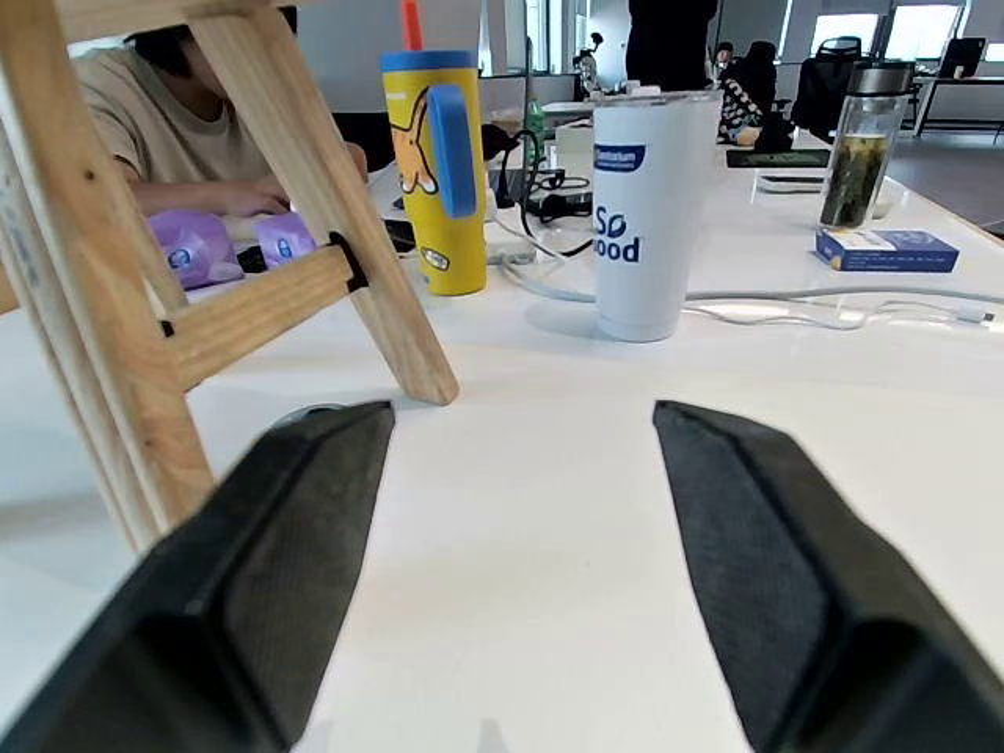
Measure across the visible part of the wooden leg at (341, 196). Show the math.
Physical span ≈ 3.5 cm
Opposite edges: (305, 218), (363, 184)
Span in pixels = √((363 - 305)² + (218 - 184)²) = 67 px
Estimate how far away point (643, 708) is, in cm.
16.2
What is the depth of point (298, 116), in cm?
21.1
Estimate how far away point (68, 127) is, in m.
0.126
